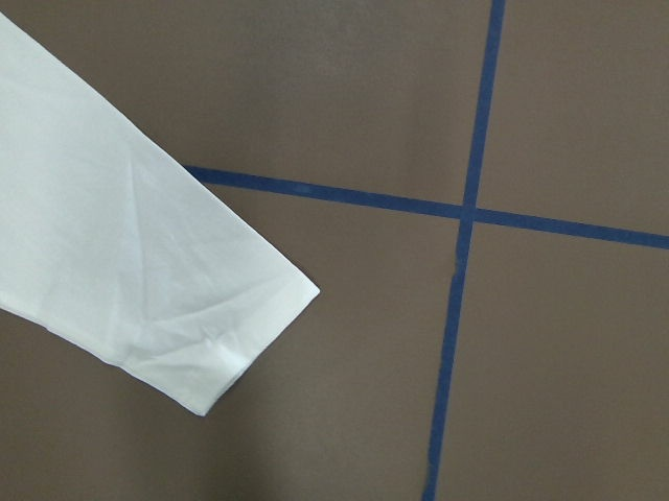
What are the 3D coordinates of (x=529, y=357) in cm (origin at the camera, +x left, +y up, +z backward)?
(-14.3, -8.0, -35.6)

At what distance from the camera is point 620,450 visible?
36.3 centimetres

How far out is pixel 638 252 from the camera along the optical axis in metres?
0.360

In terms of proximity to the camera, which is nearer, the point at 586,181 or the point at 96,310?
the point at 96,310

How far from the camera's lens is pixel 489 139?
34.9cm

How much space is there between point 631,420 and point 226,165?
1.162 feet

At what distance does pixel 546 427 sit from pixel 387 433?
0.119 meters

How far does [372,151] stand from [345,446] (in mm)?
212

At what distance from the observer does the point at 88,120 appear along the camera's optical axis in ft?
1.063

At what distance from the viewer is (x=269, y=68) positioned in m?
0.337

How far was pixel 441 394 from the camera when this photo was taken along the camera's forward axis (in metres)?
0.351

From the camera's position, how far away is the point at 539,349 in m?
0.356

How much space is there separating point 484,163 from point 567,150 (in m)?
0.063

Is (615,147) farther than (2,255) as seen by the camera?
Yes

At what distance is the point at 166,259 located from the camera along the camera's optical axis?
12.95 inches

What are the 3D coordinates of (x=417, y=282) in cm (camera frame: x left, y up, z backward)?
(-5.9, -2.4, -34.8)

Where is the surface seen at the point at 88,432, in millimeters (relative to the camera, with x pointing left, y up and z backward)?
(171, -127, -333)

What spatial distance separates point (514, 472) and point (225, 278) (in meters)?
0.255

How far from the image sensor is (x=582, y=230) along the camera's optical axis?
1.167 feet

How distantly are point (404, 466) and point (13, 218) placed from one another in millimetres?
320
